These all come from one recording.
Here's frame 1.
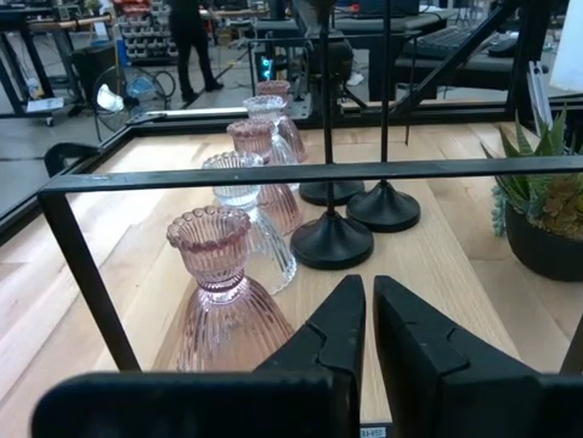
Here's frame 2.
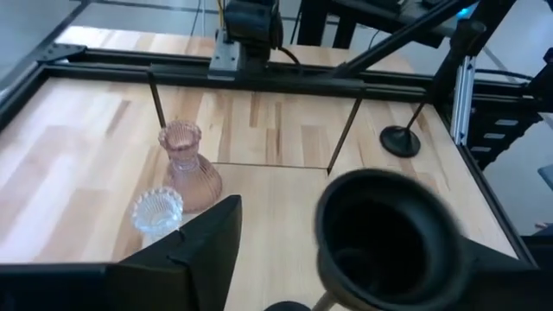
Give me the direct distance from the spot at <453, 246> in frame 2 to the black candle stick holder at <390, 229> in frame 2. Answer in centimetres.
Approximately 2.1 centimeters.
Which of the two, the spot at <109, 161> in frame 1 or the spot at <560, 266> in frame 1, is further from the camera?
The spot at <109, 161> in frame 1 is the farther one.
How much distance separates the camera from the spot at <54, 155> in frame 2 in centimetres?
Roughly 39.0 centimeters.
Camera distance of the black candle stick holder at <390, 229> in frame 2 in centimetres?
The depth is 8.5 centimeters.
